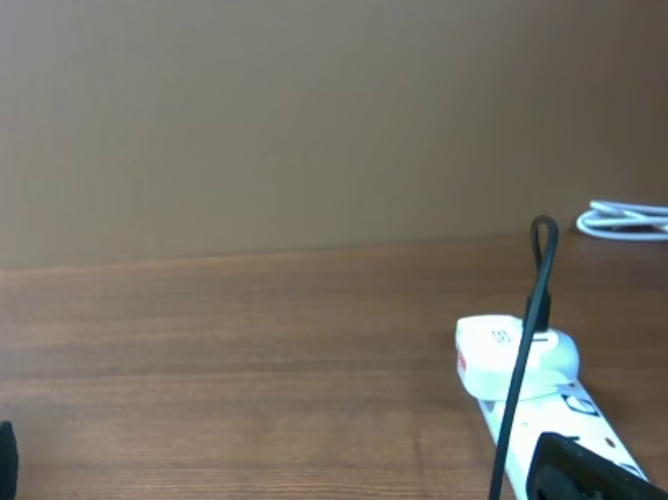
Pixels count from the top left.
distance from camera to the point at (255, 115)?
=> Estimated at 0.558 metres.
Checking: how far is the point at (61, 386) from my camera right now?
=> The point at (61, 386) sits about 0.408 metres away.
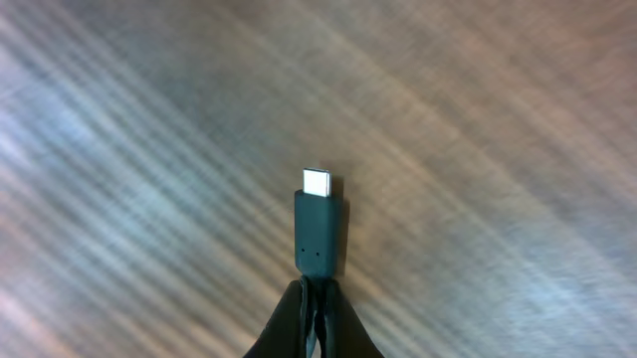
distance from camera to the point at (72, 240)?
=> Estimated at 0.105 metres.
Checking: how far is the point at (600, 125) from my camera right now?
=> The point at (600, 125) sits about 0.080 metres away.
